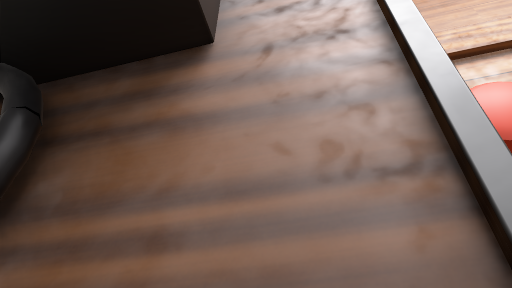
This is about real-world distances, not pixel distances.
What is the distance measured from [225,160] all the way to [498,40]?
1.675 meters

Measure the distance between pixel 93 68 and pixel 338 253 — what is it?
0.310m

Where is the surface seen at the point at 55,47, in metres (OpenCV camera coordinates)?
(-0.190, -0.091, 0.371)

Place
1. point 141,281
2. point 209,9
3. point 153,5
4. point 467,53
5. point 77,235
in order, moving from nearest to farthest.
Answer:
point 141,281, point 77,235, point 153,5, point 209,9, point 467,53

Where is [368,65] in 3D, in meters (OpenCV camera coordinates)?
(0.082, -0.057, 0.284)

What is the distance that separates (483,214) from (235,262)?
0.121 meters

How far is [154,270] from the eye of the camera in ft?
0.681

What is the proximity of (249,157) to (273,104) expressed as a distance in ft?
0.169

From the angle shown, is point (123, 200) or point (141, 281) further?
point (123, 200)

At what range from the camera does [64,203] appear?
26.3 centimetres

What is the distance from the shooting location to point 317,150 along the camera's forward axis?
238mm

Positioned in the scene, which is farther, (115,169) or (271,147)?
(115,169)

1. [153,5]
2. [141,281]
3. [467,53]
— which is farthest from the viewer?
[467,53]

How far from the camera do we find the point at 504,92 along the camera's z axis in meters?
1.079

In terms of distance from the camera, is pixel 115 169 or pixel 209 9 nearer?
pixel 115 169

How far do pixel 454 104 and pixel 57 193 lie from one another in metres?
0.260

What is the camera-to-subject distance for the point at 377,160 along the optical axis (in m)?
0.221

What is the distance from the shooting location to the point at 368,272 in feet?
0.583

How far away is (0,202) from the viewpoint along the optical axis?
282mm

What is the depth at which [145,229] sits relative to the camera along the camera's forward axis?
229 millimetres

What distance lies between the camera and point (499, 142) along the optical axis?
0.626ft

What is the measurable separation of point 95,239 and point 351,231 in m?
0.149

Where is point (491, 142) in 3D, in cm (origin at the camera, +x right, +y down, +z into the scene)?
(11.6, -0.1, 19.2)
